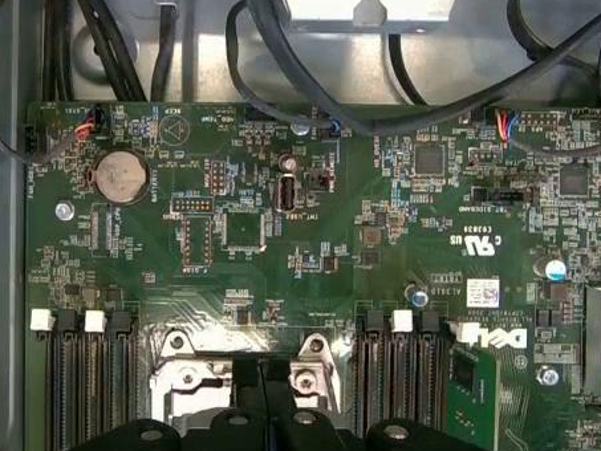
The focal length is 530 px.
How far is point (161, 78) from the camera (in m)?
0.22
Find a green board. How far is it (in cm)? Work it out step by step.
Location: (203, 257)
Endpoints: (27, 282), (583, 294)
Span in the image = sqrt((583 - 27)^2 + (294 - 282)^2) = 556 px
Real span: about 22.4 cm
Depth = focal length * real span / span in the image = 530 * 22.4 / 556 = 21.4 cm
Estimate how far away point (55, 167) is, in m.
0.21
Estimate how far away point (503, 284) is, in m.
0.21
